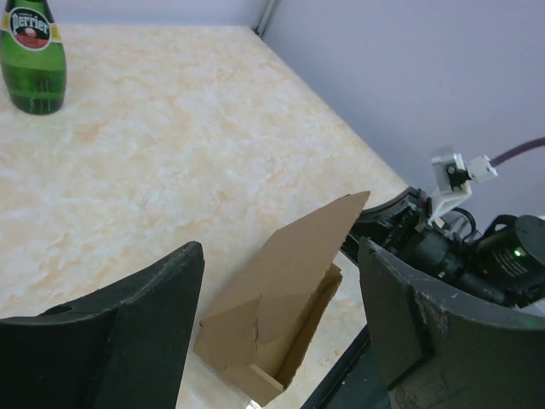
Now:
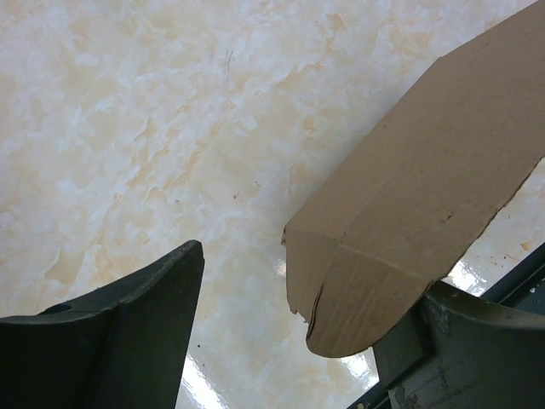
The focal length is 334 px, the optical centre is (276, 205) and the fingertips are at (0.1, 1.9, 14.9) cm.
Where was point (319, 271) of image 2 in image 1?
[249, 318]
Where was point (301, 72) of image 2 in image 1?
[198, 223]
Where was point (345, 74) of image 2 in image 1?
[227, 229]
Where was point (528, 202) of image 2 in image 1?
[335, 323]
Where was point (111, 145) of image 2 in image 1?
[19, 249]
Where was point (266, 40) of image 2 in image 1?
[174, 196]
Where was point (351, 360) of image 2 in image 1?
out of view
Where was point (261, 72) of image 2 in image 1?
[169, 217]
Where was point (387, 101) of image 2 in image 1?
[253, 251]
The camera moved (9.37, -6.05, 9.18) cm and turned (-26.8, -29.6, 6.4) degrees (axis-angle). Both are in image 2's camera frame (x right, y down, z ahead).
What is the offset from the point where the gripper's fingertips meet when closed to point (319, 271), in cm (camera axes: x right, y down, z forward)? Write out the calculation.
Match in image 1: (249, 318)
Lens distortion: small
With the camera's turn undone = (249, 318) rotated by (26.8, 29.6, -6.4) degrees = (437, 149)
Shift in y = 149 − 271 = -122 px
Pixels from centre = 149 − 205 = -56 px
Depth = (focal length × move down − pixels from centre × move ahead) ÷ shift = (334 × (-6.05) − (-56) × 9.18) ÷ (-122) = (-2020.7 − (-514.08)) ÷ (-122) = -1506.62 ÷ (-122) = 12.3 cm
Right of the camera = (x − centre x) × depth ÷ focal length = (319 − 276) × 12.3 ÷ 334 = 1.6 cm
Down from the camera = (y − centre y) × depth ÷ focal length = (271 − 205) × 12.3 ÷ 334 = 2.4 cm
From the fingertips = (right, down, depth) − fingertips = (1.6, 2.4, 12.3) − (0.1, 1.9, 14.9) = (1.5, 0.5, -2.6) cm
Between the fingers? maybe
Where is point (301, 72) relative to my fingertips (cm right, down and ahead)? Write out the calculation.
Match in image 1: (198, 223)
Lens distortion: small
With the camera's turn undone = (198, 223) rotated by (26.8, 29.6, -6.4) degrees = (372, 53)
Shift in x = 372 − 301 = 71 px
Pixels from centre = 372 − 276 = 96 px
Depth = (focal length × move right − pixels from centre × move ahead) ÷ shift = (334 × 9.37 − 96 × 9.18) ÷ 71 = (3129.58 − 881.28) ÷ 71 = 2248.3 ÷ 71 = 31.7 cm
Right of the camera = (x − centre x) × depth ÷ focal length = (301 − 276) × 31.7 ÷ 334 = 2.4 cm
Down from the camera = (y − centre y) × depth ÷ focal length = (72 − 205) × 31.7 ÷ 334 = -12.6 cm
From the fingertips = (right, down, depth) − fingertips = (2.4, -12.6, 31.7) − (0.1, 1.9, 14.9) = (2.3, -14.5, 16.8) cm
Between the fingers? no
